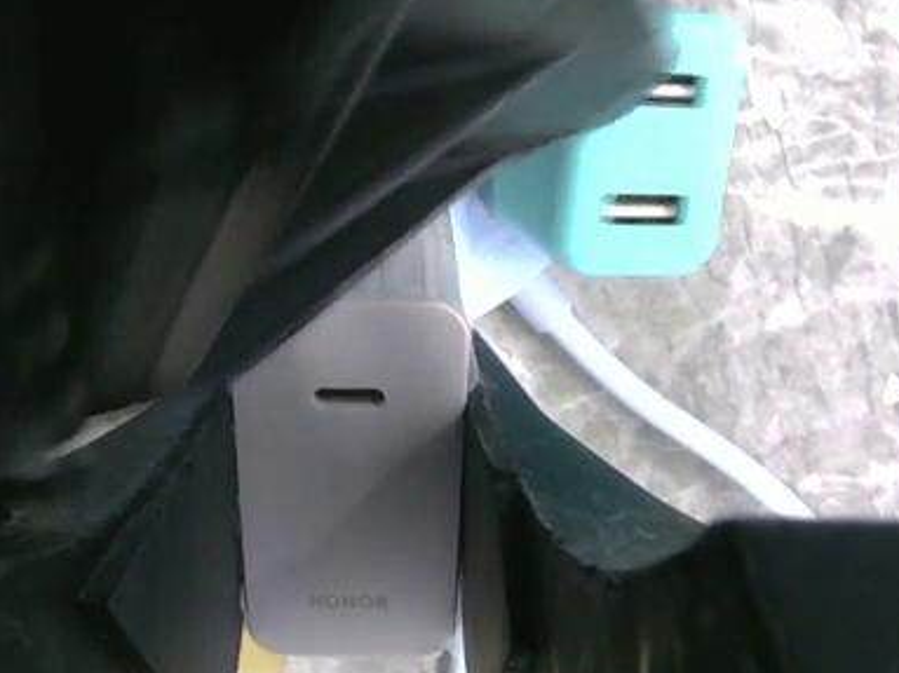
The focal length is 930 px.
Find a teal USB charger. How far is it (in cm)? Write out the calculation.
Position in the image: (623, 200)
Edges: (555, 257), (742, 90)
Size in pixels = √((742 - 555)² + (257 - 90)²) = 251 px
Physical size ≈ 3.6 cm
Distance = focal length × physical size / size in pixels = 930 × 3.6 / 251 = 13.3 cm
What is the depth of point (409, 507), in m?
0.12
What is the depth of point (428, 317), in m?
0.11
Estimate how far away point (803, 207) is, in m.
0.23
